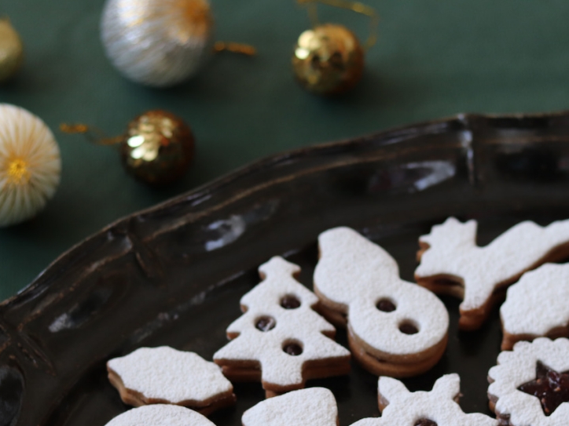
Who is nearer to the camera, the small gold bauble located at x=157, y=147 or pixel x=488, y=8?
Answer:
the small gold bauble located at x=157, y=147
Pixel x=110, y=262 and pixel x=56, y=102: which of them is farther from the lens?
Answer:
pixel x=56, y=102
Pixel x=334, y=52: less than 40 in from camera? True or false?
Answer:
true
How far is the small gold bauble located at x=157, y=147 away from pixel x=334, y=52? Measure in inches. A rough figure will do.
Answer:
4 in
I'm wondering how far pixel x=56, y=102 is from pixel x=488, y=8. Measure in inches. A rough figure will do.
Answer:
8 in
